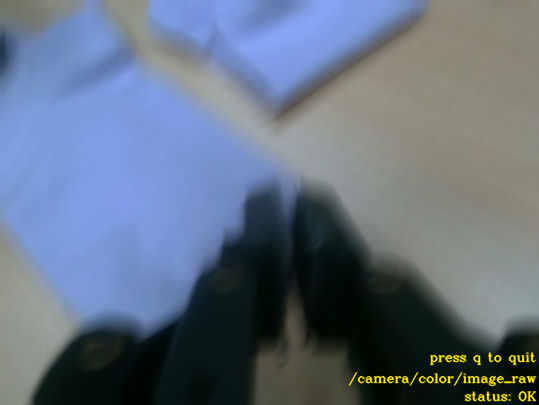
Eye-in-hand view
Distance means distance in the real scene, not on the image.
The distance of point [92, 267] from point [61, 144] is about 2.2 inches.
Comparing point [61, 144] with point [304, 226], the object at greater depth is point [61, 144].
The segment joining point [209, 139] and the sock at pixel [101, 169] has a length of 1.7 inches.
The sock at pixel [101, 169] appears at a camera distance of 5.3 inches.
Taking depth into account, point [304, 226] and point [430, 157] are 2.9 inches apart.
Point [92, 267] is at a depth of 4.6 inches.
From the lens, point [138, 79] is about 5.9 inches away.
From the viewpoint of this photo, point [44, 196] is 5.2 inches away.
